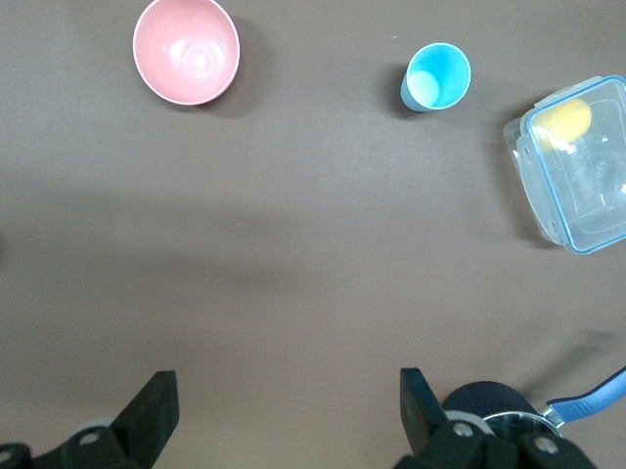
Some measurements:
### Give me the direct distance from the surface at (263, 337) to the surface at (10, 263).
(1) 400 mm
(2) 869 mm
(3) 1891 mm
1

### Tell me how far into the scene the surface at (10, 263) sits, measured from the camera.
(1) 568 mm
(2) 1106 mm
1

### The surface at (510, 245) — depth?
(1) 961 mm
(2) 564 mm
2

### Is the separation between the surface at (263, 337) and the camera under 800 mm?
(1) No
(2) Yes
2

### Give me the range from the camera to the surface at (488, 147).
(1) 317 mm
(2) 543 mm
2

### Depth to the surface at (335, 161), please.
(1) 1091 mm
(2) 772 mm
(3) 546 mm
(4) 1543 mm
3

